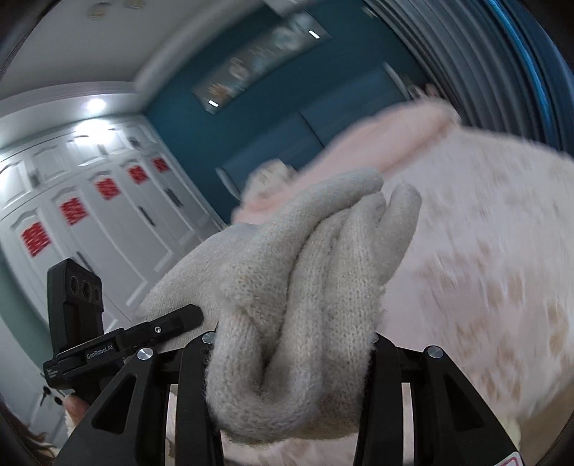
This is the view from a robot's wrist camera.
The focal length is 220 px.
Between the spot at (147,213) and the spot at (356,93), how far is it?
A: 198.6 centimetres
B: 295.4 centimetres
A
distance from camera to the spot at (356,93)?
A: 74.1 centimetres
B: 298.9 centimetres
C: 36.9 centimetres
D: 148.8 centimetres
D
What's the camera's distance to the spot at (147,398)?
A: 4.6 centimetres
B: 8.1 centimetres
A
What's the range from the camera to the spot at (434,190)?
A: 17.2 centimetres
B: 34.7 centimetres
C: 141.2 centimetres
D: 70.0 centimetres
D
